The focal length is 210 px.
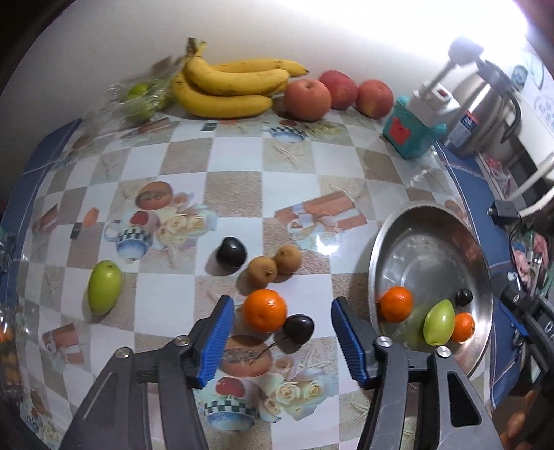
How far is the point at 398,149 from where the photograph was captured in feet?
0.95

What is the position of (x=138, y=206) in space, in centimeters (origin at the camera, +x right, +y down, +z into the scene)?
(-17.0, -4.4, 21.1)

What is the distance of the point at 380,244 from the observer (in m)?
0.19

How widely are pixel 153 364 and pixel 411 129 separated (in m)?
0.38

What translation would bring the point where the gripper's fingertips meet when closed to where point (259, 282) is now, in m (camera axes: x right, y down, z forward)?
(-0.017, -0.001, 0.049)

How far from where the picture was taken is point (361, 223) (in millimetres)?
232

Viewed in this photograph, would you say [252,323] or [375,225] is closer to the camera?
[252,323]

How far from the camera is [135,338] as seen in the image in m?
0.16

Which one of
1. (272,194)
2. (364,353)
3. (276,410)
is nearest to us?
(364,353)

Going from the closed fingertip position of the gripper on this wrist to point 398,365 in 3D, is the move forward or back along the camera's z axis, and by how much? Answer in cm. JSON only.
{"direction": "back", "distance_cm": 7.2}

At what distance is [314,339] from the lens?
18.2cm

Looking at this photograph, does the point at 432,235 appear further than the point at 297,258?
Yes

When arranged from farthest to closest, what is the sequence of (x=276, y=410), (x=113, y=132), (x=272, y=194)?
(x=113, y=132)
(x=272, y=194)
(x=276, y=410)

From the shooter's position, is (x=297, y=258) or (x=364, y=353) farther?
(x=297, y=258)

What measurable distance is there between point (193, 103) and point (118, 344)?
0.33 metres

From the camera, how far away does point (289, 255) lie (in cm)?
18.6

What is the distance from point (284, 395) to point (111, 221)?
271mm

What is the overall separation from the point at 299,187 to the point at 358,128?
18.0 cm

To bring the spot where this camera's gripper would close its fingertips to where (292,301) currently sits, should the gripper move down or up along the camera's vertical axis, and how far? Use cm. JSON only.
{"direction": "down", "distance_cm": 1.9}

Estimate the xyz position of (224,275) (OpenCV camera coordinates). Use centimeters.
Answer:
(-5.3, 3.0, 19.5)

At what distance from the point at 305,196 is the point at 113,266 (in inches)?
8.70

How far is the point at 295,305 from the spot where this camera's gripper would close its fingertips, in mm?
67

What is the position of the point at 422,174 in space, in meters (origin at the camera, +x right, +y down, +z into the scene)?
(0.239, -0.115, 0.285)

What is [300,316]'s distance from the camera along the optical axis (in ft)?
0.56

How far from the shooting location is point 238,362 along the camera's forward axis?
0.17m

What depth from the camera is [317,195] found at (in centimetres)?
23.8

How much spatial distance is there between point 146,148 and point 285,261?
259mm
